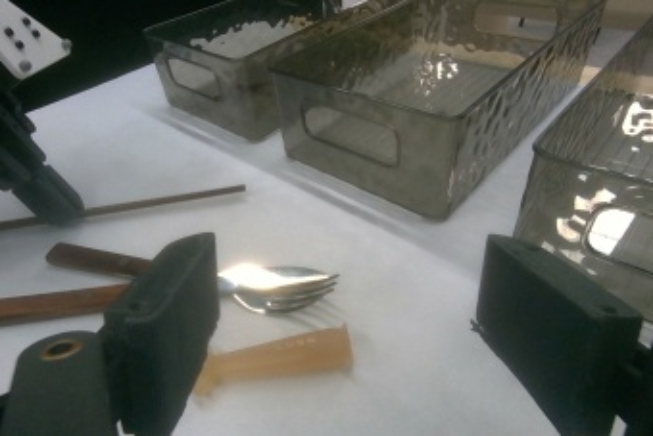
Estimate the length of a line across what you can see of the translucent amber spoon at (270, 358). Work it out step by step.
Real size ≈ 1.8 cm
Opposite edges: (268, 341), (274, 377)
Apparent size = sqrt((274 - 268)^2 + (377 - 341)^2) = 36 px
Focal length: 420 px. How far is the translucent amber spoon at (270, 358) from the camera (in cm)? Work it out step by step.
Distance = focal length * real size / apparent size = 420 * 1.8 / 36 = 21.0 cm
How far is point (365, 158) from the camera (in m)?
0.29
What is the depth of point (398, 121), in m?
0.25
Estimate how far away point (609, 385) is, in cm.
7.0
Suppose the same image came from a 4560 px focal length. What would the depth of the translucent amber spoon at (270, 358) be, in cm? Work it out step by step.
Distance = focal length * real size / apparent size = 4560 * 1.8 / 36 = 228.0 cm
